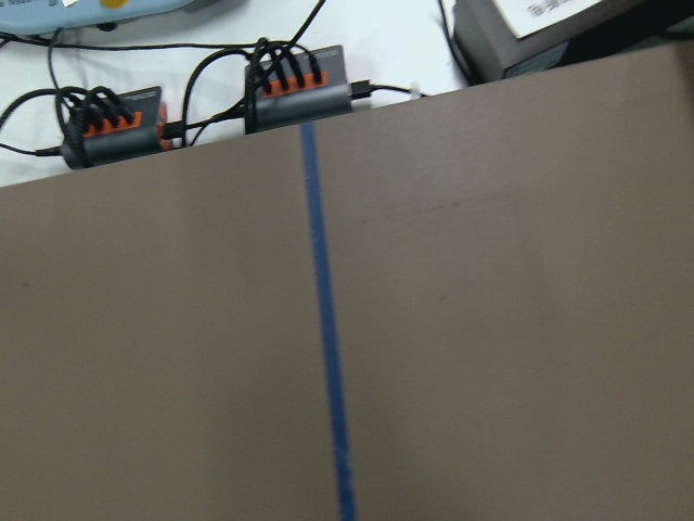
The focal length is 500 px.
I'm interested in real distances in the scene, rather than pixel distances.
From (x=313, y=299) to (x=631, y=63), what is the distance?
0.270m

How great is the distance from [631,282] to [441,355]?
128 millimetres

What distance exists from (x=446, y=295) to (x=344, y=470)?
0.127 metres

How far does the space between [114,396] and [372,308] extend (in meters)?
0.184

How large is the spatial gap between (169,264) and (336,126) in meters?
0.152

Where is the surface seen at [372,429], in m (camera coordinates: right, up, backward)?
(0.015, -0.107, -0.316)

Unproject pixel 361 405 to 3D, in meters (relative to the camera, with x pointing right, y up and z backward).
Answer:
(0.008, -0.093, -0.319)

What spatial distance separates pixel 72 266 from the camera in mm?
358

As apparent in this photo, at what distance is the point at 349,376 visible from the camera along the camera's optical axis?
1.060ft

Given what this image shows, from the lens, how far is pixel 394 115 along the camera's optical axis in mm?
353

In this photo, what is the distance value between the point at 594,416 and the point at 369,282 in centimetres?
16.0

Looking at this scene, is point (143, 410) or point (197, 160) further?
point (197, 160)

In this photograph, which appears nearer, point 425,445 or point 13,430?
point 425,445

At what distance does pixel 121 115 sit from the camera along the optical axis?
0.429 m

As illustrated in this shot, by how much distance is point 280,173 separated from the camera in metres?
0.354

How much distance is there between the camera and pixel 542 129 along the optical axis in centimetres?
34.0

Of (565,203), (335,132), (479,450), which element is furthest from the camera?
(335,132)

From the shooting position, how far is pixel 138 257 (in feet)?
1.161

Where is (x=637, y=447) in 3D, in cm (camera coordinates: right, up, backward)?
(17.3, -11.3, -29.9)

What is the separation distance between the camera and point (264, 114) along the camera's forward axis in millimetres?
411

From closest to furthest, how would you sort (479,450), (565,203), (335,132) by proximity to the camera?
(479,450) → (565,203) → (335,132)

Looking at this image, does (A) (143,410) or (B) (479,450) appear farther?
(A) (143,410)

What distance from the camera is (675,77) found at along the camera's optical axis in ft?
1.105
